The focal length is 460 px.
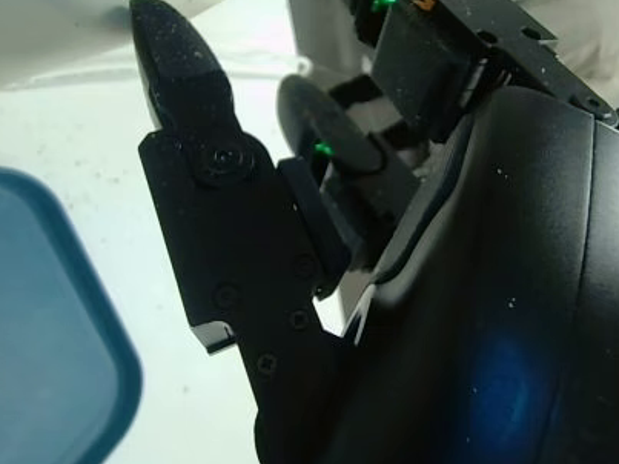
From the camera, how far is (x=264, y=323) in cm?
7.1

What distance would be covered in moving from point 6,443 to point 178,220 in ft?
0.732

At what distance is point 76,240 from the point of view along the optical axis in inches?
10.33

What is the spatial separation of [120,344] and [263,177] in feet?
0.798

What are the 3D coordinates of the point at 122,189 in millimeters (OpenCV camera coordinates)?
(-120, -28, 308)

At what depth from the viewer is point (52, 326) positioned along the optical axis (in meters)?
0.259

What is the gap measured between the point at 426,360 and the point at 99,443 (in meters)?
0.276

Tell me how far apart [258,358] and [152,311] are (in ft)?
0.906

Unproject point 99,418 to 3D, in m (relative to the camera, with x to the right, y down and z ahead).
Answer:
(-0.117, 0.104, 0.281)

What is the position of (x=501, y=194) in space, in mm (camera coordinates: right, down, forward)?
(26, -5, 60)

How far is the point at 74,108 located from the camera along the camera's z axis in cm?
27.9

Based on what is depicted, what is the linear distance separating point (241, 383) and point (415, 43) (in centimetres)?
36.7

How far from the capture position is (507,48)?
8.3 cm

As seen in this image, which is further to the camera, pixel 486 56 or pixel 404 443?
pixel 486 56

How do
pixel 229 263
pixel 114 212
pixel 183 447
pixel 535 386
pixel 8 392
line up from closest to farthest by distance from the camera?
pixel 535 386 → pixel 229 263 → pixel 8 392 → pixel 114 212 → pixel 183 447

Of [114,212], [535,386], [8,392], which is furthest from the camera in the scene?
[114,212]

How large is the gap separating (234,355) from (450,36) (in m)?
0.358

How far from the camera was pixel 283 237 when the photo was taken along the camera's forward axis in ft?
0.253

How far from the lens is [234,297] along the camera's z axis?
0.239ft

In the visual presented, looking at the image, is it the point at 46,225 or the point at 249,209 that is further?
the point at 46,225

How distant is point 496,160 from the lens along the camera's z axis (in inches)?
2.47

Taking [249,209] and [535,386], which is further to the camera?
[249,209]

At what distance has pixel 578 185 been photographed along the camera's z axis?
0.203 ft
